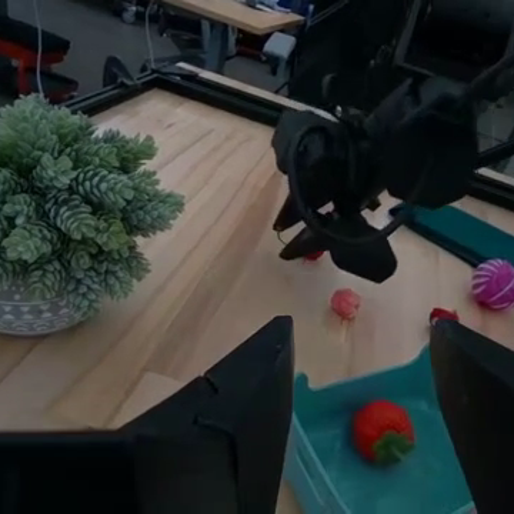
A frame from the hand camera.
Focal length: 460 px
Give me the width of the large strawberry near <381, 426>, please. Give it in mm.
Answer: Close to 38 mm.
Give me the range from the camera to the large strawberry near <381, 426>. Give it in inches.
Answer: 11 in from the camera.
